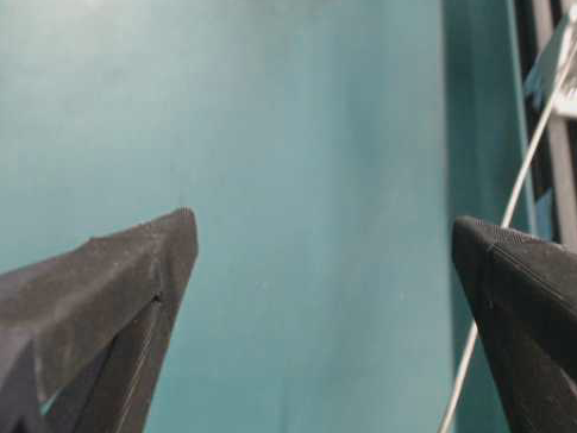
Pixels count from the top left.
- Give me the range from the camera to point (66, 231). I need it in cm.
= 26.4
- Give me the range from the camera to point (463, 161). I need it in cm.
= 30.0
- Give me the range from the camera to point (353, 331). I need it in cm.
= 25.9
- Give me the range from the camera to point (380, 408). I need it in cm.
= 24.7
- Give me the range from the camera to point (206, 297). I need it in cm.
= 25.9
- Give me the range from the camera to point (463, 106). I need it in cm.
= 31.4
